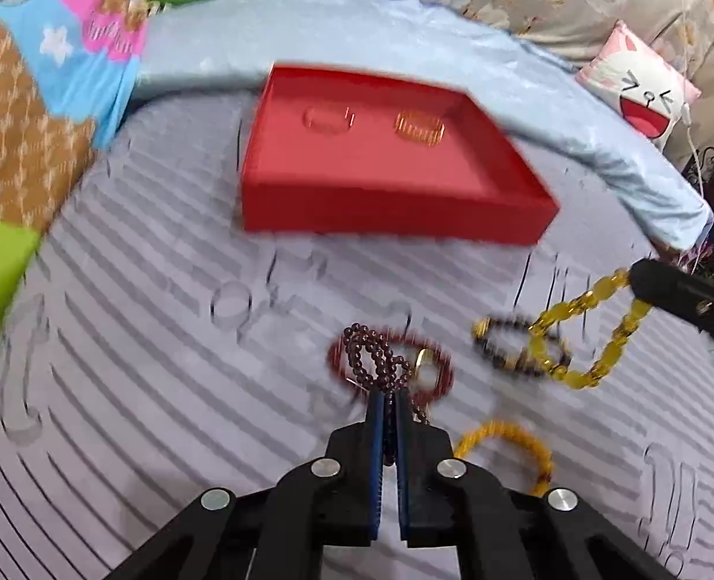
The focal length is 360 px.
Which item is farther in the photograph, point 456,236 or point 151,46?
point 151,46

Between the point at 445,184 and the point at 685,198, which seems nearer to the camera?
the point at 445,184

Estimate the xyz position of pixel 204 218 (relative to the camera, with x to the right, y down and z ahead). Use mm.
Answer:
(-111, -52, 240)

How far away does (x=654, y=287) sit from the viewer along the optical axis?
10.4 cm

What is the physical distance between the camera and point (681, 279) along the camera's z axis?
9.5cm

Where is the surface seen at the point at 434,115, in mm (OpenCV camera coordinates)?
(94, -223, 409)

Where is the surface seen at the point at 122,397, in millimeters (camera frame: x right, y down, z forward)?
(-127, 55, 155)

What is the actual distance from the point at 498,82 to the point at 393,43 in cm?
19.4

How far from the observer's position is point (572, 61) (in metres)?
0.88

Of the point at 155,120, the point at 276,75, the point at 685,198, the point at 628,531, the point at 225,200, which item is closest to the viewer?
the point at 628,531

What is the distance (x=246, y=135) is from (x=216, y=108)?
7.7 centimetres

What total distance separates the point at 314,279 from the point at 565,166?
1.347ft

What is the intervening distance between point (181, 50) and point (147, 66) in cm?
5.5

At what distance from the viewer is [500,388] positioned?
20.0cm

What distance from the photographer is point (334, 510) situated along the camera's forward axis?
68 mm

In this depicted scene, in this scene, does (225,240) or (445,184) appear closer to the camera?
(225,240)

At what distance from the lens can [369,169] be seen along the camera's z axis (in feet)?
1.01

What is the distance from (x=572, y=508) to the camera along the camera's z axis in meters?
0.05

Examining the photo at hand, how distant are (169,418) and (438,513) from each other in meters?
0.15

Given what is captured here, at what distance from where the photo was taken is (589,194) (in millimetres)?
392

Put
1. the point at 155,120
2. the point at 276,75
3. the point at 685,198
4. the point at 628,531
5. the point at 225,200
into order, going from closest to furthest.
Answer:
the point at 628,531 → the point at 225,200 → the point at 155,120 → the point at 276,75 → the point at 685,198

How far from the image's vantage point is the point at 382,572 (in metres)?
0.13

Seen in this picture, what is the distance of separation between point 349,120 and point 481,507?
38.1 centimetres
